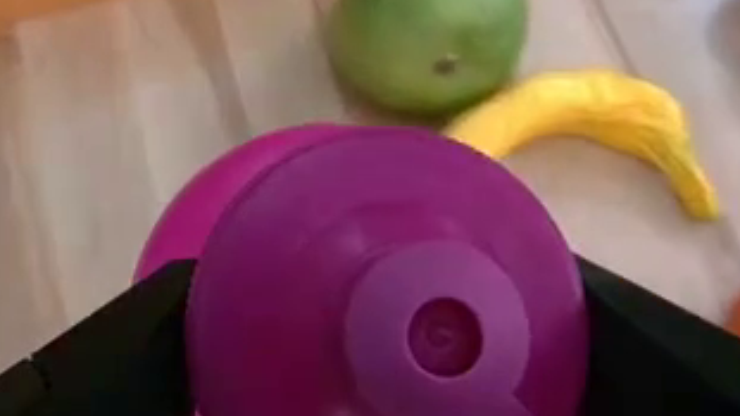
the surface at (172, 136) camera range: 0.332 metres.
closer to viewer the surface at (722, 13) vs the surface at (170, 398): The surface at (170, 398).
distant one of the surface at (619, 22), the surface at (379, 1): The surface at (619, 22).
